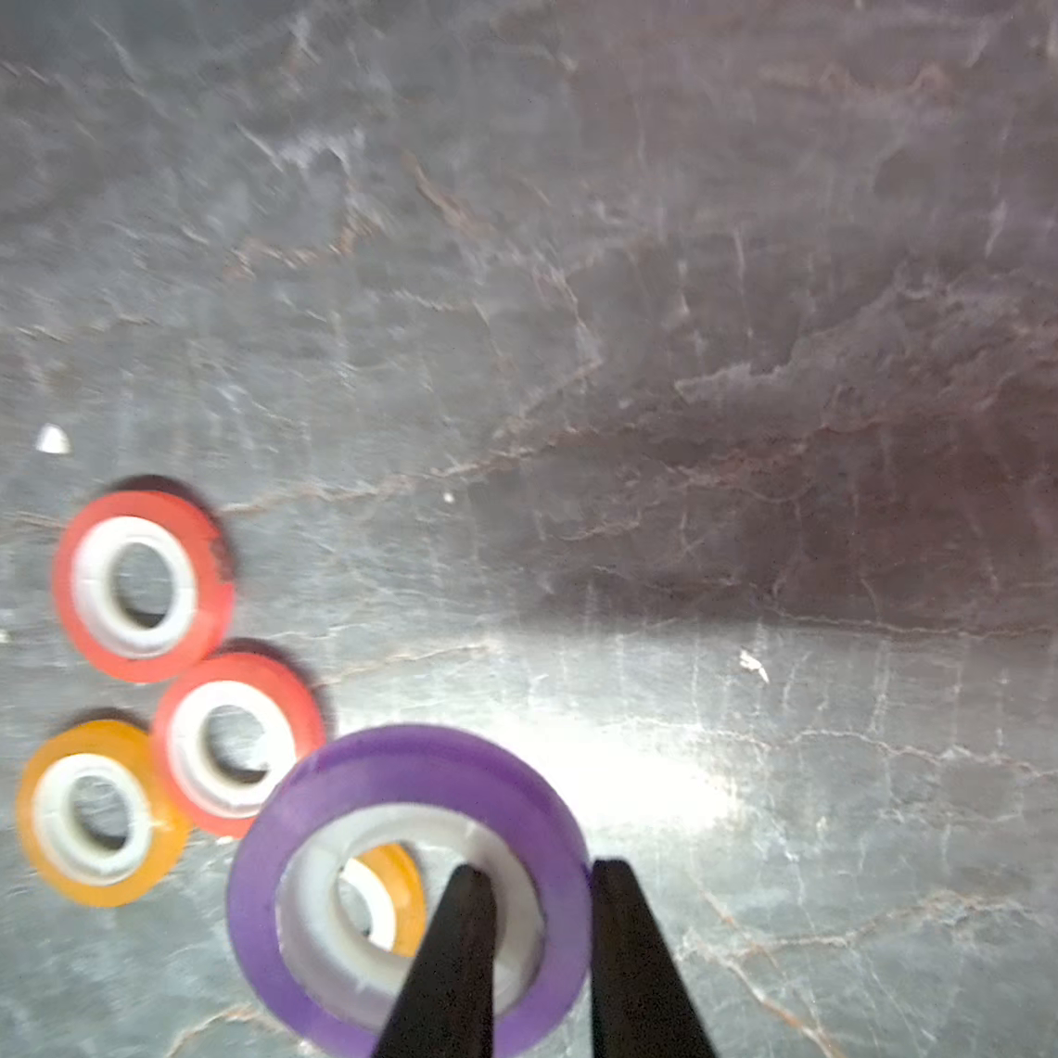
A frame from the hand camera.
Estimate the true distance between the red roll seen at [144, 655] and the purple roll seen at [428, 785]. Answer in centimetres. 14.4
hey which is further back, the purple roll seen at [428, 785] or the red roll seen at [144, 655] red roll
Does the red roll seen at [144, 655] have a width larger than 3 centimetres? Yes
